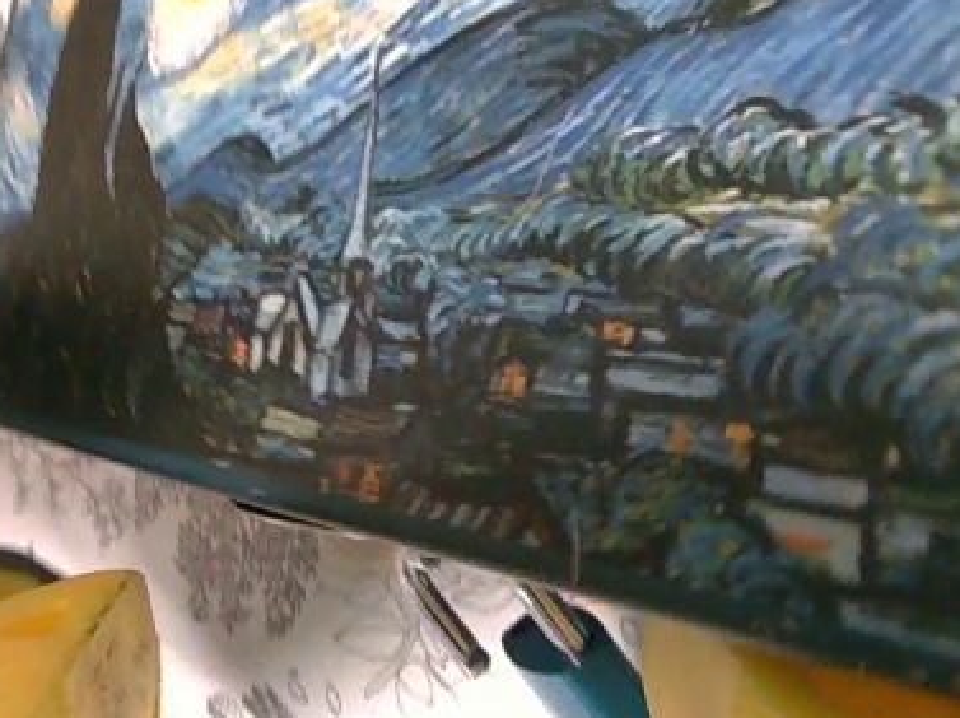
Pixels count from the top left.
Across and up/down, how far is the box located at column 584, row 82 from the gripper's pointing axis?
Right by 0.6 inches, then up by 1.9 inches

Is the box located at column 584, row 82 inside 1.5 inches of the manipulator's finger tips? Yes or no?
No

